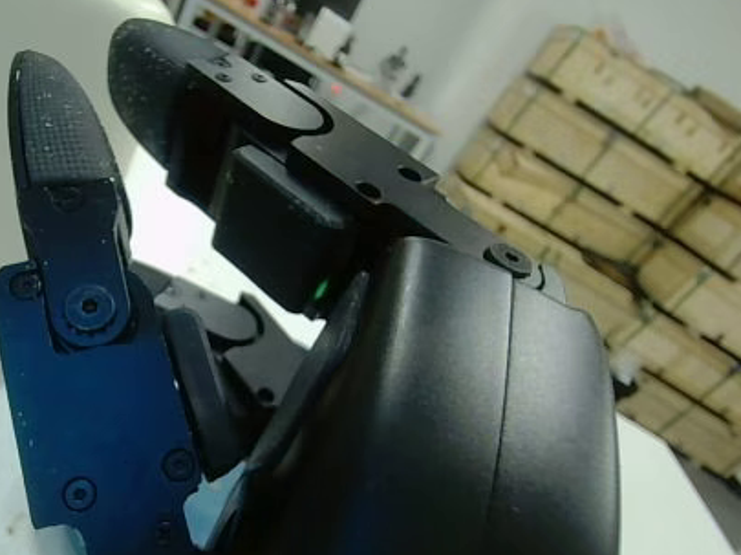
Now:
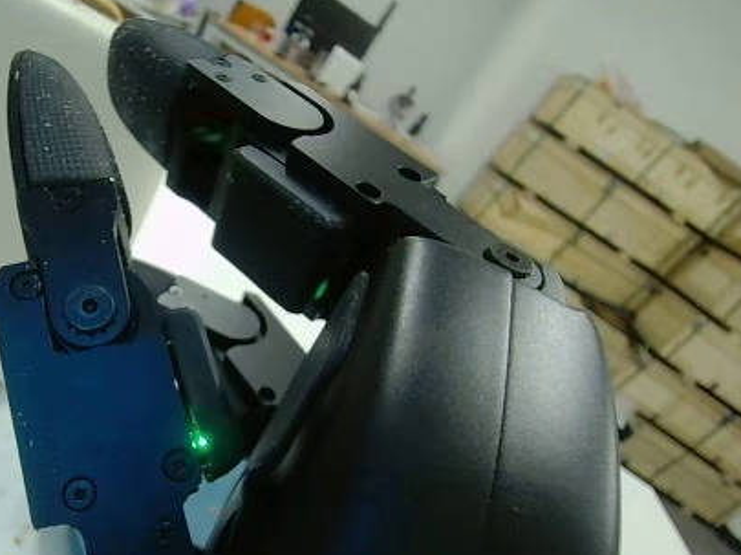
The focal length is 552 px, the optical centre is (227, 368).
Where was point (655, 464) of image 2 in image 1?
[663, 418]
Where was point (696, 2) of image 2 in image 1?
out of view
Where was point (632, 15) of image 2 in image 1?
out of view
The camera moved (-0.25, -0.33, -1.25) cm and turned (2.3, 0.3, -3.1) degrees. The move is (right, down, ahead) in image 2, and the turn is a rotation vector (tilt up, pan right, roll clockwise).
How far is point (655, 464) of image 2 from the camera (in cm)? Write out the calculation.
Same point in image 1: (663, 418)
Lens distortion: small
With the camera's turn undone = (663, 418) rotated by (-2.3, -0.3, 3.1) degrees = (657, 464)
Parallax in x = 657 - 655 = 2 px, too small to triangulate
Depth by eye ≈ 249.5 cm
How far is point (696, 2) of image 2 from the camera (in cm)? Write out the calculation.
Same point in image 1: out of view, so can't triangulate
Depth by eye ≈ 233.4 cm
